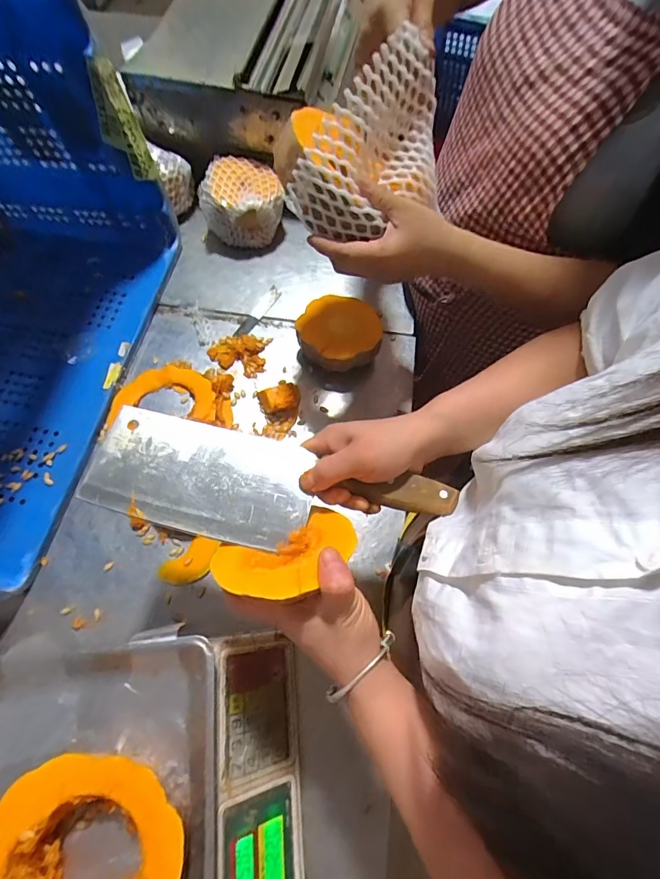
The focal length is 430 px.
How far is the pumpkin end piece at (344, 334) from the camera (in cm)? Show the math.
Edges: (295, 331), (383, 331)
Real size ~ 12.9 cm
Apparent size = 383 - 295 = 88 px
Depth = focal length * real size / apparent size = 430 * 12.9 / 88 = 63.0 cm
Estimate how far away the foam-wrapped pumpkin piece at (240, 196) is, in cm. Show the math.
Edges: (241, 157), (241, 249)
Real size ~ 15.0 cm
Apparent size = 249 - 157 = 92 px
Depth = focal length * real size / apparent size = 430 * 15.0 / 92 = 70.1 cm
